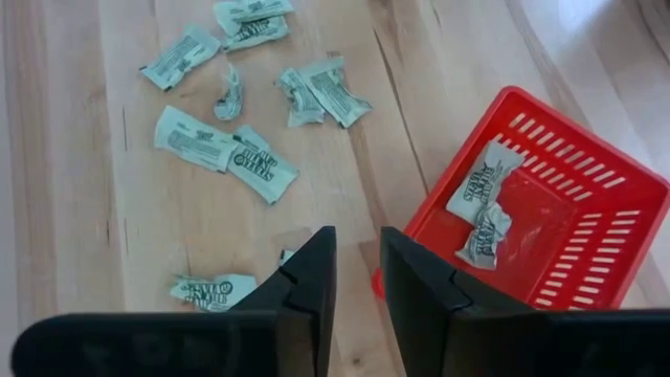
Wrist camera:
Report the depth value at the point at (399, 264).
About 9.0 centimetres.

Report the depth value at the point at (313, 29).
About 28.2 centimetres.

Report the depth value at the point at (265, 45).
About 27.7 centimetres.

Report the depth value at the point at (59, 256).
About 23.5 centimetres.

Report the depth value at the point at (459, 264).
About 23.5 centimetres.

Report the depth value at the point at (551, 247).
About 23.9 centimetres.

